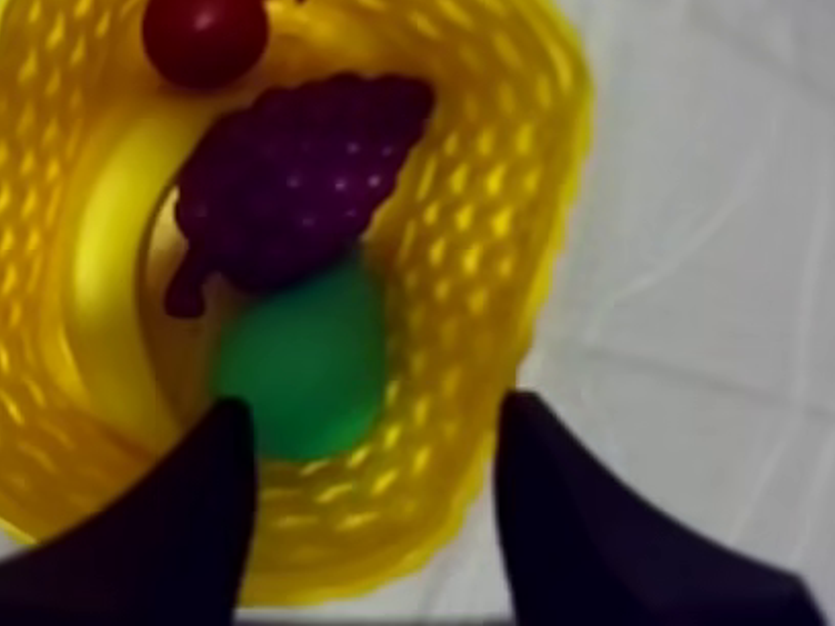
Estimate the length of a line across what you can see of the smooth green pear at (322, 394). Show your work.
Physical span: about 6.2 cm
Endpoints: (273, 294), (350, 450)
Span in pixels = sqrt((350 - 273)^2 + (450 - 294)^2) = 174 px
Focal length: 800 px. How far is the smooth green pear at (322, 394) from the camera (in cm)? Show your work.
Distance from the camera = focal length * physical span / span in pixels = 800 * 6.2 / 174 = 28.5 cm
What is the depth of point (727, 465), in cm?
38.9
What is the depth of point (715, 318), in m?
0.38
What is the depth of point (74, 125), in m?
0.26
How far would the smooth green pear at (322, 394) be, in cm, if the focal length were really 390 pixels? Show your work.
Distance from the camera = focal length * physical span / span in pixels = 390 * 6.2 / 174 = 13.9 cm
